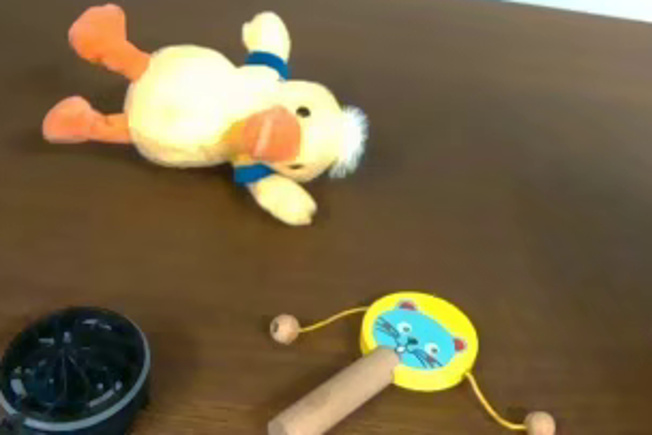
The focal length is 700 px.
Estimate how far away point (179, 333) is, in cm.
28.8
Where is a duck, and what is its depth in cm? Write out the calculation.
Location: (215, 110)
Opposite edges: (72, 46), (364, 147)
Span in the image = √((364 − 72)² + (147 − 46)²) = 309 px
True span ≈ 15.4 cm
Distance = focal length × true span / span in the image = 700 × 15.4 / 309 = 34.9 cm
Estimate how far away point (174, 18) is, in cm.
50.2
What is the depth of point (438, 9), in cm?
56.8
